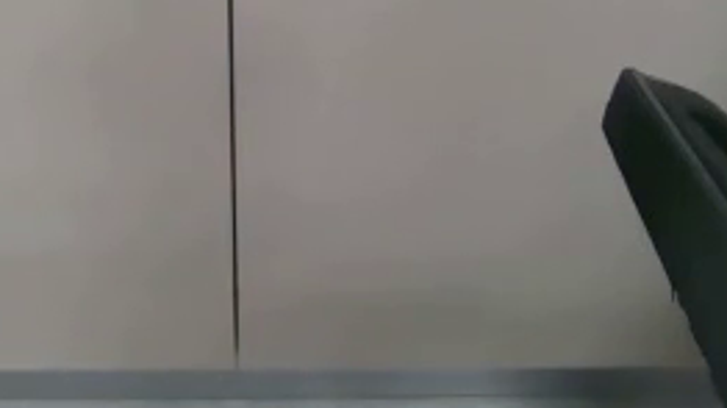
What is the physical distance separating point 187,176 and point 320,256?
0.121 m

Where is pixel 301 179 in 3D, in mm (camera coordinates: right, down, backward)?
(-43, -17, -604)

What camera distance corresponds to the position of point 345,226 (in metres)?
0.639

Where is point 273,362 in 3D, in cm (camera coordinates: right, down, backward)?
(-7.6, 12.8, -74.0)

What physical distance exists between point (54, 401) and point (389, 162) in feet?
1.445

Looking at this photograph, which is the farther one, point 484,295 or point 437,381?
point 437,381

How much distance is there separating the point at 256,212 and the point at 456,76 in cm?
16.7

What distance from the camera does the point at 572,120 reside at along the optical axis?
591mm

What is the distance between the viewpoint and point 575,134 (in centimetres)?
60.0

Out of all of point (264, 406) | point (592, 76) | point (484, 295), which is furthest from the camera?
point (264, 406)

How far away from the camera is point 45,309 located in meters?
0.671

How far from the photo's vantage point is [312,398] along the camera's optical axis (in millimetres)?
858

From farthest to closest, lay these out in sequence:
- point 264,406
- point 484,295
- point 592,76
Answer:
point 264,406, point 484,295, point 592,76

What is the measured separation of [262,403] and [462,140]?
14.90 inches

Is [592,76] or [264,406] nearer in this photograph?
[592,76]

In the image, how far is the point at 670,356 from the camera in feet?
2.531

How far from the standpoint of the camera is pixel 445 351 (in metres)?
0.747

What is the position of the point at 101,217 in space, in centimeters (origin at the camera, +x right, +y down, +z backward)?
(-18.3, 1.0, -61.0)

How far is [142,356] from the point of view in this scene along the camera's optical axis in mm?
721

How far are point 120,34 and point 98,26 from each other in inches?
0.55

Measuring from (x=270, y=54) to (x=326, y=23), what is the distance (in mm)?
38

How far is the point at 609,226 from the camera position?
2.171ft
